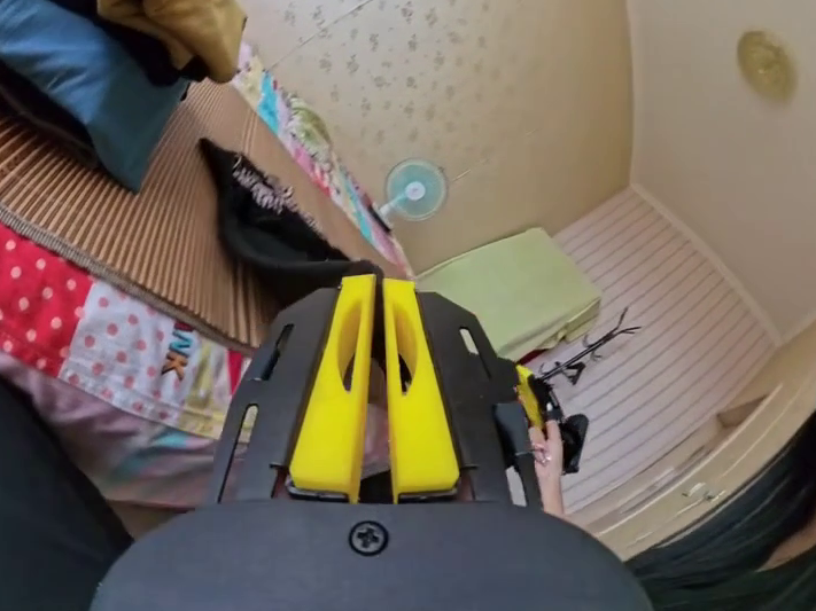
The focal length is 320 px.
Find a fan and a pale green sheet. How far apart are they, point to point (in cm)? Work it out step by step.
Fan: pixel (414, 189), depth: about 203.6 cm
Pale green sheet: pixel (526, 292), depth: about 270.3 cm
Difference across the image: about 126.2 cm
Depth difference = 270.3 - 203.6 = 66.7 cm
Distance = sqrt(difference across the image^2 + depth difference^2) = sqrt(126.2^2 + 66.7^2) = 142.7 cm
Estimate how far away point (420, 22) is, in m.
1.502
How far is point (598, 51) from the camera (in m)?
1.753
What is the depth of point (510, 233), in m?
3.006
